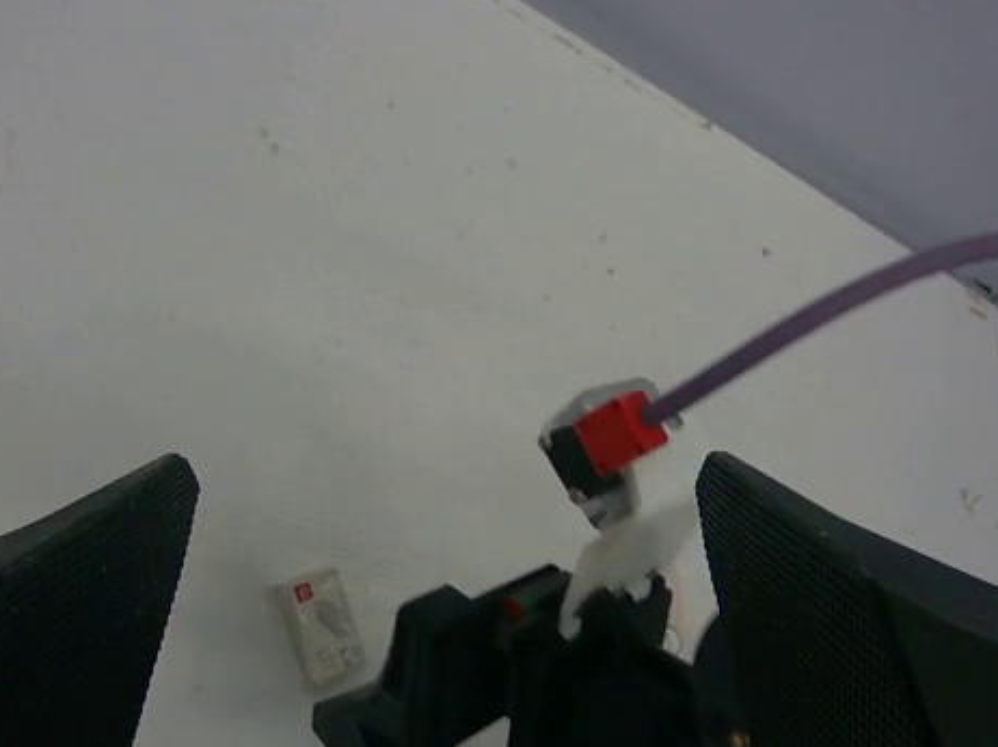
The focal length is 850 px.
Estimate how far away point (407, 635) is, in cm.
25.2
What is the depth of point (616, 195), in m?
0.664
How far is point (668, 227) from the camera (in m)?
0.685
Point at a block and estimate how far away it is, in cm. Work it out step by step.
Location: (322, 625)
Edges: (291, 643), (356, 620)
Size in pixels = sqrt((356 - 291)**2 + (643 - 620)**2) = 69 px
Actual size ~ 3.6 cm
Distance = focal length * actual size / size in pixels = 850 * 3.6 / 69 = 44.3 cm
